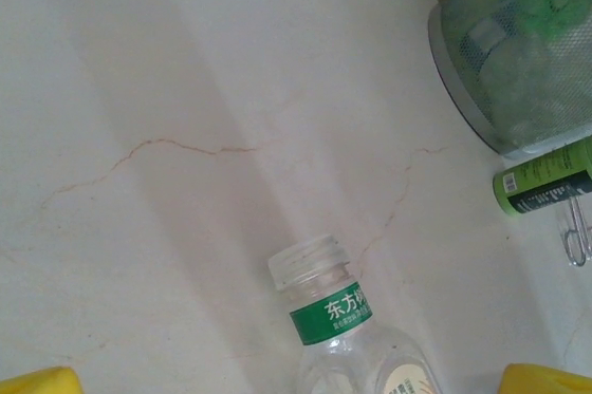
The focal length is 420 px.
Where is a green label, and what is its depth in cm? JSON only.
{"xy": [321, 320], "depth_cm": 19.8}
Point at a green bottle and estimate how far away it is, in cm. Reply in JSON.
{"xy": [583, 167], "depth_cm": 36.6}
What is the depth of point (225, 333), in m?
0.211
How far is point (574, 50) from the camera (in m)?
0.350
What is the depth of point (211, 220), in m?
0.225
